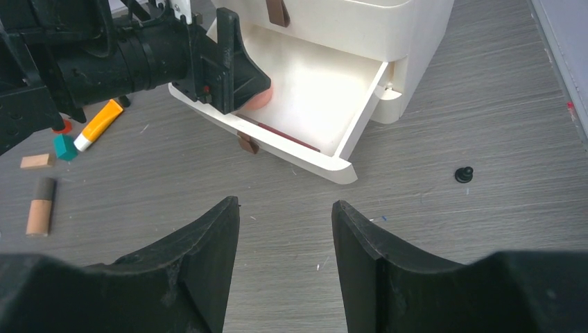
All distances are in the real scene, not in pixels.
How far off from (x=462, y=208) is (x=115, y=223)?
0.564 meters

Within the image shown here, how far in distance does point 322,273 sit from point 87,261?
425 mm

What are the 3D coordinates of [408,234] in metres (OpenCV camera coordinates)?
(0.160, 0.087, 0.403)

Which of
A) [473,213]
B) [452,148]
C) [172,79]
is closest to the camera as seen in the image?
[172,79]

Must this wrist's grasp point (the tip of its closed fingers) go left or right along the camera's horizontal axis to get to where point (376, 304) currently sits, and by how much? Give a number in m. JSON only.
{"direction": "right", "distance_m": 0.024}

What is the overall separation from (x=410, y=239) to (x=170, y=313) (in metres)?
0.390

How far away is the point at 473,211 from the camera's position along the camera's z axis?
0.389 m

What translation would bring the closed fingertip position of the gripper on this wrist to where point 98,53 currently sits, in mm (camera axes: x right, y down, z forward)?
(-152, -112, 91)

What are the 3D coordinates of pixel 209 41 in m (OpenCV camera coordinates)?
(-0.078, -0.125, 0.290)

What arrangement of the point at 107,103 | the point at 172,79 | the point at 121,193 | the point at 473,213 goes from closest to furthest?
the point at 172,79, the point at 473,213, the point at 121,193, the point at 107,103

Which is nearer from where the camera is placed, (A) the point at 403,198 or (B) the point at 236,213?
(B) the point at 236,213

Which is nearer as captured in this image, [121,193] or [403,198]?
[403,198]

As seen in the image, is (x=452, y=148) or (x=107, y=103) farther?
(x=107, y=103)

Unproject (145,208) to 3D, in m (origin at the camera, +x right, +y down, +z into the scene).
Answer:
(-0.256, 0.068, 0.530)

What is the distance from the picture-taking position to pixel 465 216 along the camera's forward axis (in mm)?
390

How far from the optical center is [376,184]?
1.417 feet

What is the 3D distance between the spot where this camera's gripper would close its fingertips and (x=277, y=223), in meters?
0.314

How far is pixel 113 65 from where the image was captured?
0.250 m

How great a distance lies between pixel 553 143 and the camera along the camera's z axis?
385 millimetres

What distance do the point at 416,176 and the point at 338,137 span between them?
0.440ft

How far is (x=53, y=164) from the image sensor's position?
62.2 centimetres

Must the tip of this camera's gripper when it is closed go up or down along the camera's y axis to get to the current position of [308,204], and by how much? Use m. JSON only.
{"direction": "down", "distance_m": 0.033}

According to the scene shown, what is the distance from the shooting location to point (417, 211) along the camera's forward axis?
0.407 metres

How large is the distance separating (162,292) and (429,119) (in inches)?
17.78

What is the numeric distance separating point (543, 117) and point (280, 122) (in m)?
0.352

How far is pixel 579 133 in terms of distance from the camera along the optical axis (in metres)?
0.381

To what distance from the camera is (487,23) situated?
0.451 meters
